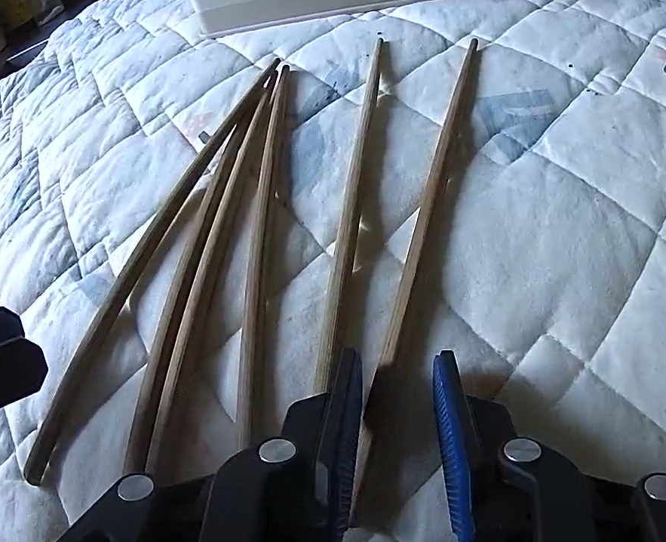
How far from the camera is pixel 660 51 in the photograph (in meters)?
0.20

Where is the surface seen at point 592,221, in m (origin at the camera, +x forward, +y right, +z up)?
(0.151, 0.095, 0.018)

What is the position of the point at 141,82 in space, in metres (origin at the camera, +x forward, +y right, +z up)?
(0.300, -0.144, 0.134)

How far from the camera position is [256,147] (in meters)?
0.21

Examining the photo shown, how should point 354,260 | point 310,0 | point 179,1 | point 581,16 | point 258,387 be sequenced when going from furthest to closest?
1. point 179,1
2. point 310,0
3. point 581,16
4. point 354,260
5. point 258,387

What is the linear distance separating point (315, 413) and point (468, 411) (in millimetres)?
32

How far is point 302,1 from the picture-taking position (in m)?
0.29

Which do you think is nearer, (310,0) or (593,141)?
(593,141)

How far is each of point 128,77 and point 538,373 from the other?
1.116 feet

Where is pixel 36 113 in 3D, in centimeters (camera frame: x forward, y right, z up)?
(33.7, -27.0, 13.3)

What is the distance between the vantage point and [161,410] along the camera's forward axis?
0.470ft

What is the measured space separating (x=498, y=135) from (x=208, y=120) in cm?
15.5

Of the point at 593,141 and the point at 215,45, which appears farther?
the point at 215,45

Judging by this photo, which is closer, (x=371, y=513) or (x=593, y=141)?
(x=371, y=513)

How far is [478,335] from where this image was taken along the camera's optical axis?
139mm

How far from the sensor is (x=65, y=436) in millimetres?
149

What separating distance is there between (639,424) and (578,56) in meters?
0.20

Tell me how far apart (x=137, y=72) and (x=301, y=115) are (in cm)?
17.8

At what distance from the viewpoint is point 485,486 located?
71mm

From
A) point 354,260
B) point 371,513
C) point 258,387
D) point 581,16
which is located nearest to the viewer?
point 371,513

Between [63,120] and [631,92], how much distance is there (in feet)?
1.25

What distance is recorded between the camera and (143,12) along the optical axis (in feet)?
1.36

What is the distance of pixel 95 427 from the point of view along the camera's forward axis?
14.9cm
